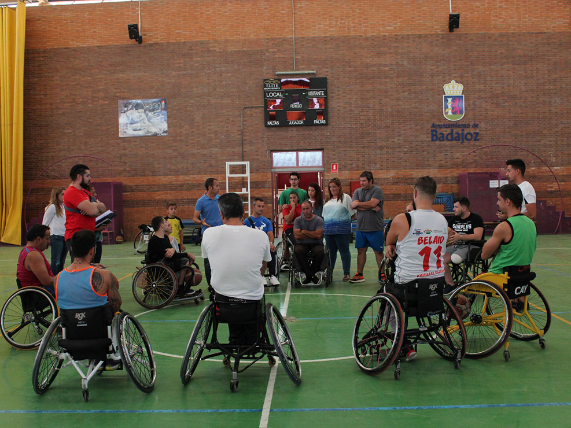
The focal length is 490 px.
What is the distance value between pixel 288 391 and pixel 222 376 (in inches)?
23.9

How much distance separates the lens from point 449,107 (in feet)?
49.6

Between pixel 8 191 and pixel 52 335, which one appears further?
pixel 8 191

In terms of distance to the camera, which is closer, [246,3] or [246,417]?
[246,417]

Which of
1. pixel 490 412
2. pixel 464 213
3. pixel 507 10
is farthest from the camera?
pixel 507 10

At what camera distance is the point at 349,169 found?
15.3m

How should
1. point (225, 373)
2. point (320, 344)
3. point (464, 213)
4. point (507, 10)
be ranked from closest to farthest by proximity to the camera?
1. point (225, 373)
2. point (320, 344)
3. point (464, 213)
4. point (507, 10)

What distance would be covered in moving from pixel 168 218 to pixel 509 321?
24.3 ft

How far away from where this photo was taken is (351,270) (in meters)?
8.90

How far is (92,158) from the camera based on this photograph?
15.6 metres

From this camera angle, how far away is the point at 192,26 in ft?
50.5

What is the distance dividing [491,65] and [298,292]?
11.6m

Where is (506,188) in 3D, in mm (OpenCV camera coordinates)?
(1903, -222, 4264)

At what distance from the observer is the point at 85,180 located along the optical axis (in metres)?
5.39

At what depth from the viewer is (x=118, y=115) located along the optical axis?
15488 millimetres

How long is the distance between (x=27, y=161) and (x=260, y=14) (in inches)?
345

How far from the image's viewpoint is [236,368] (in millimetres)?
3457

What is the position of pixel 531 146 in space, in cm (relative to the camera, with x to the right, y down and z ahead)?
(754, -206, 1516)

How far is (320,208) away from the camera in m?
8.06

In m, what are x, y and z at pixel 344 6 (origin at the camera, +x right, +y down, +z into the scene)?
(1.81, -6.38, 15.17)

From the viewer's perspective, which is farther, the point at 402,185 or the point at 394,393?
the point at 402,185

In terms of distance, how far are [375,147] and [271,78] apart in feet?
12.7

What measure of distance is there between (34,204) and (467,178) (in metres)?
13.5
